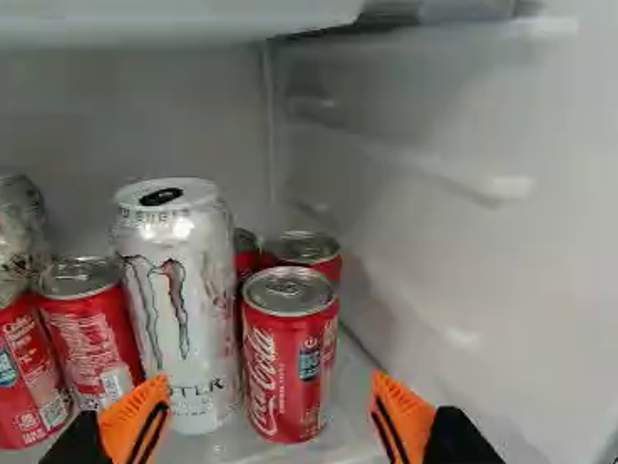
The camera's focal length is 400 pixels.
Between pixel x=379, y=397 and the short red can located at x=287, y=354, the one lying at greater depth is the short red can located at x=287, y=354.
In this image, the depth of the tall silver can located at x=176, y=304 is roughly 20.4 centimetres.
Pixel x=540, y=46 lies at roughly 18.5 centimetres from the camera.
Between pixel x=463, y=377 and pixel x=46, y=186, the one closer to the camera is pixel x=463, y=377.
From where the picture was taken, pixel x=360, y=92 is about 30.4 centimetres away.
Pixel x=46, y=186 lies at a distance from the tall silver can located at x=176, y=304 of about 26.4 centimetres.
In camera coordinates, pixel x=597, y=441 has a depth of 16.9 centimetres.
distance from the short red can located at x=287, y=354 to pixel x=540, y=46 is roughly 17.5 centimetres
